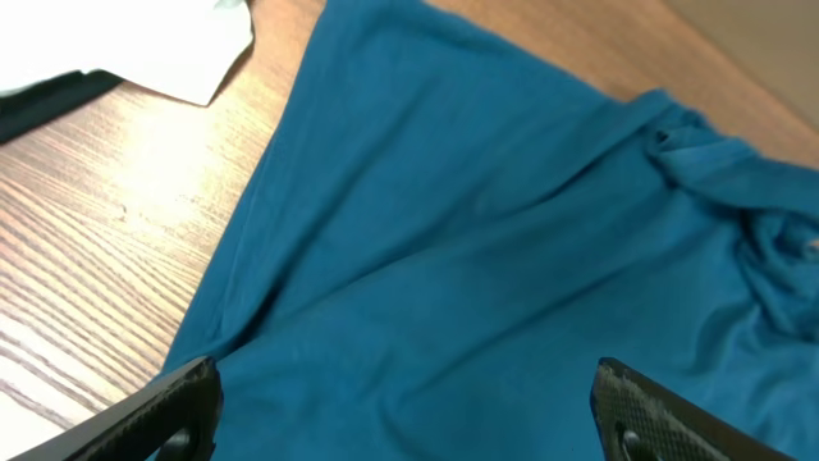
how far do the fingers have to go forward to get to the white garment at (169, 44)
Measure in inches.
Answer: It's 10.2 inches.
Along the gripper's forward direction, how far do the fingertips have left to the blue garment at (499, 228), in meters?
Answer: About 0.241 meters along the axis.
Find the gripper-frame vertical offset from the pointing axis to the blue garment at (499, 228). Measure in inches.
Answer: It's 3.1 inches down in the gripper's frame.
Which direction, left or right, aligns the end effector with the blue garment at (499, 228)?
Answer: Right, I think.
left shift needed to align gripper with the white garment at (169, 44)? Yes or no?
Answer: Yes.
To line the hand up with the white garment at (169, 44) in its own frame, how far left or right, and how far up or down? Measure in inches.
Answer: Shift 6.9 inches left and 2.5 inches up.
